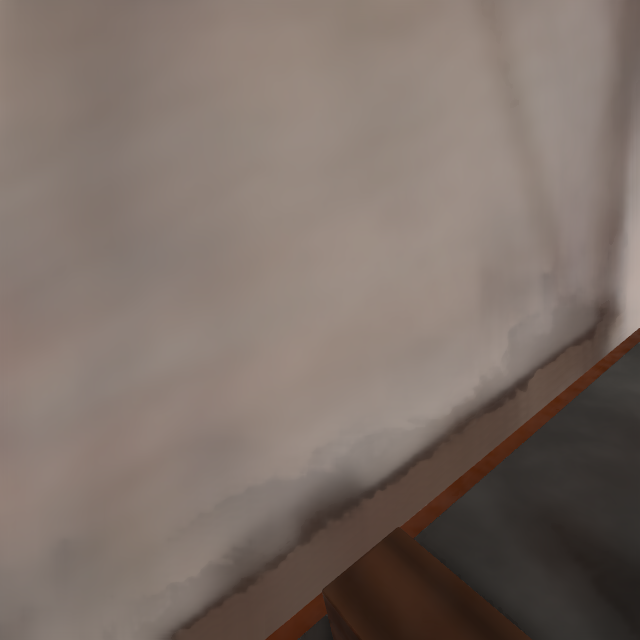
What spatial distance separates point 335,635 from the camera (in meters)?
0.31

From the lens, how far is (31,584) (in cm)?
34.9

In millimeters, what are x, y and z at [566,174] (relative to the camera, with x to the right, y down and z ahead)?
(411, -243, 695)

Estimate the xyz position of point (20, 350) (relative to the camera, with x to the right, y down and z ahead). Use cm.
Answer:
(-22.1, 2.2, 30.7)

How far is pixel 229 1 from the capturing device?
33.5 centimetres

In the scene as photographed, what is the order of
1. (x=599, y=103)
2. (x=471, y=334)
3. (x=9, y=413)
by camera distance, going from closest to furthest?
(x=9, y=413), (x=471, y=334), (x=599, y=103)

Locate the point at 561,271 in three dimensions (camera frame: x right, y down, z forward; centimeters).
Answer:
(44.1, -8.9, 76.2)

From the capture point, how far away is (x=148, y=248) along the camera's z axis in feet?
1.12

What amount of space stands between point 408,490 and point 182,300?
0.47 metres

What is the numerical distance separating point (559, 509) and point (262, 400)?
0.31m

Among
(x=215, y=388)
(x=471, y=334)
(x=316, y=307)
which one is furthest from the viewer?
(x=471, y=334)

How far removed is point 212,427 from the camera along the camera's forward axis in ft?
1.36

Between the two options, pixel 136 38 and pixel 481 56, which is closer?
pixel 136 38

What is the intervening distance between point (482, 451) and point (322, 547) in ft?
1.15

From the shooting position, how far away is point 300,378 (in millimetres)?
466

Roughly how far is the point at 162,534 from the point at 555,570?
1.170ft

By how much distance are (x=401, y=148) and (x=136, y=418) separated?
39.5cm

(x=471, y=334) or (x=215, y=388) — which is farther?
(x=471, y=334)

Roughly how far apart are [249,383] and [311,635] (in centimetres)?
22.0

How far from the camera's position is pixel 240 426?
0.43 meters

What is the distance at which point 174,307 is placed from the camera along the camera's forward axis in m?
0.37

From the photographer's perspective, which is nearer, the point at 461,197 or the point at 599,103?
the point at 461,197

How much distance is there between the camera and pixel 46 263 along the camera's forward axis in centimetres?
30.4
